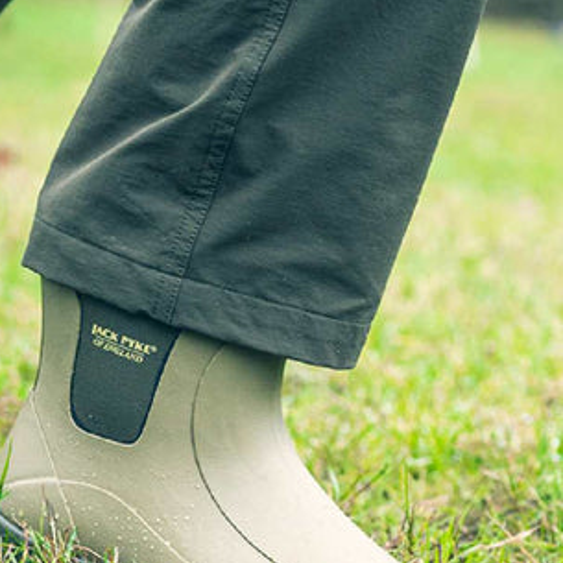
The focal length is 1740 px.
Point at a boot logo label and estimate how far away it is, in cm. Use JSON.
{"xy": [120, 344], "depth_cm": 92.6}
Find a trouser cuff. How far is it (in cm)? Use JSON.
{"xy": [192, 303], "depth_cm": 88.8}
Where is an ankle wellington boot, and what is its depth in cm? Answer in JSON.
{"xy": [226, 508], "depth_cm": 94.9}
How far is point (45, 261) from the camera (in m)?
0.916
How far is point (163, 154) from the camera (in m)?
0.882
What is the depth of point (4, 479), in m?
0.981
